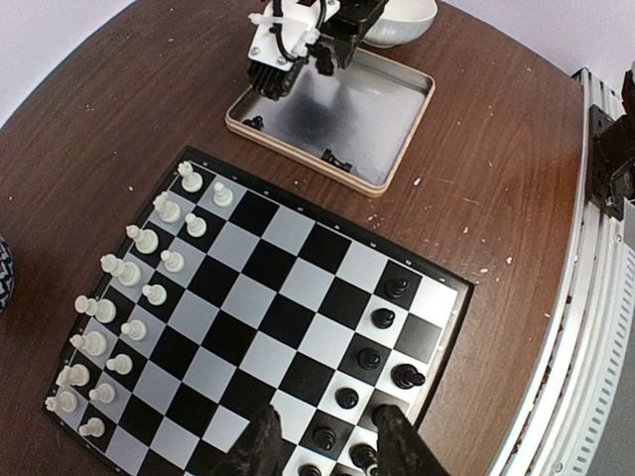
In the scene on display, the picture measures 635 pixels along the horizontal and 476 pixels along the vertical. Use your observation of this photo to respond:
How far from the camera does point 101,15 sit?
366 millimetres

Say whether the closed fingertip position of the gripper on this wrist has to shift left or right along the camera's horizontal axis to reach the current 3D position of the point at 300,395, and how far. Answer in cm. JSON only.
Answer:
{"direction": "left", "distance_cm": 2.0}

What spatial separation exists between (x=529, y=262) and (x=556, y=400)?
0.461ft

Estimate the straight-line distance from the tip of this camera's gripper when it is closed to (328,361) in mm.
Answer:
142

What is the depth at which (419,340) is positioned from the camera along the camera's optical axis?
9.51 inches

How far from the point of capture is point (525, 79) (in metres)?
0.38

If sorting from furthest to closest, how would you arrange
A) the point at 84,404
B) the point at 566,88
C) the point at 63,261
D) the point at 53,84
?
the point at 566,88, the point at 53,84, the point at 63,261, the point at 84,404

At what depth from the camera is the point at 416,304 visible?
25.0cm

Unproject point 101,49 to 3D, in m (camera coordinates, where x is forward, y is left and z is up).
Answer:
(0.341, 0.317, 0.281)

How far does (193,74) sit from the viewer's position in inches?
12.88

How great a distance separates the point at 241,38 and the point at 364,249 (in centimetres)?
30.9

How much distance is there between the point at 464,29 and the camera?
0.40 meters

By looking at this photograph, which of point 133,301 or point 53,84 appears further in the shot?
point 53,84

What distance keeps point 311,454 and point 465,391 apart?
13.7 cm

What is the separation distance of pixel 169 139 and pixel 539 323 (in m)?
0.41

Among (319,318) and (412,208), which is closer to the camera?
(319,318)

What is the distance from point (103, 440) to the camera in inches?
7.66

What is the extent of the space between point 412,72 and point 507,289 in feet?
0.83

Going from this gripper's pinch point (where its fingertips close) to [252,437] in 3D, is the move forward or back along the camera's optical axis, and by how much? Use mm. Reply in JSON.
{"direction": "back", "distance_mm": 21}

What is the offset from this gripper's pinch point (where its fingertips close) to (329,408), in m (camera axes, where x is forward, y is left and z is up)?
(0.128, -0.001, -0.062)

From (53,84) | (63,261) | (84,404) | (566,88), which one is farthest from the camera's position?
(566,88)

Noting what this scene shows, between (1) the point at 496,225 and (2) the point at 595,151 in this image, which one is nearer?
(1) the point at 496,225

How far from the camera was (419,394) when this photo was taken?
22.9 centimetres

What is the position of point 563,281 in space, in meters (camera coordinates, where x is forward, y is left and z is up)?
(0.286, -0.245, -0.034)

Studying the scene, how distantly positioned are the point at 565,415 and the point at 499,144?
29.6cm

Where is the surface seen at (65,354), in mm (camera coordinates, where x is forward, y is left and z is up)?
(213, 219, -90)

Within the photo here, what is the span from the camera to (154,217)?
25.4 centimetres
